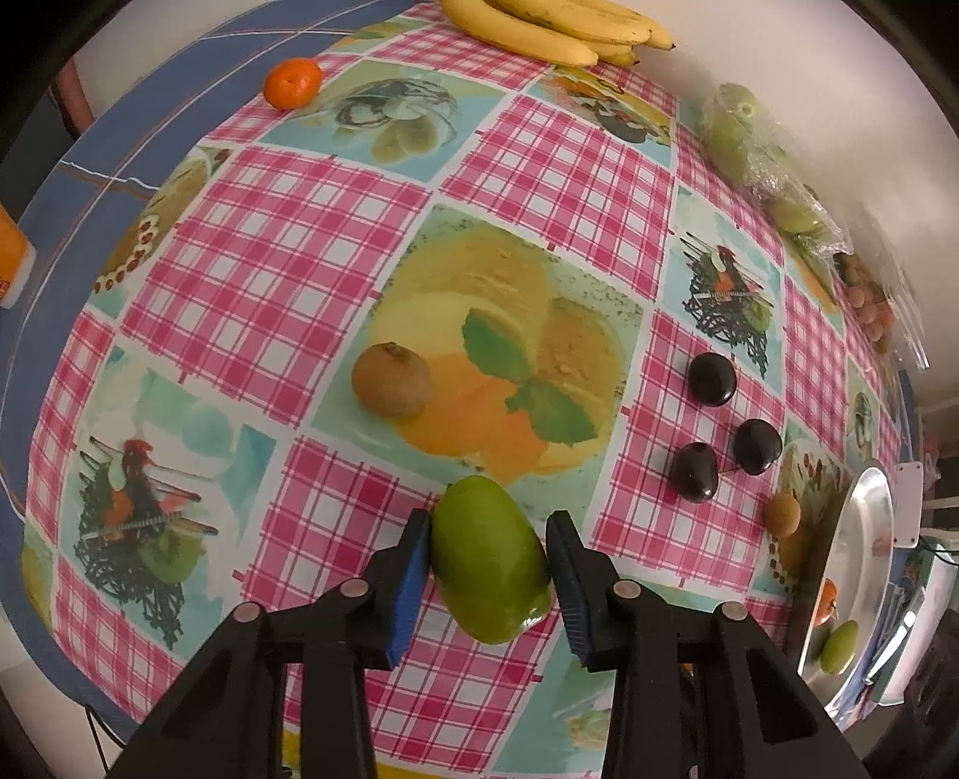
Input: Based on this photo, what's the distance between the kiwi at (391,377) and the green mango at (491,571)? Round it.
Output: It's about 7 centimeters.
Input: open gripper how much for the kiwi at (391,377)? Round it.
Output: About 3 centimeters.
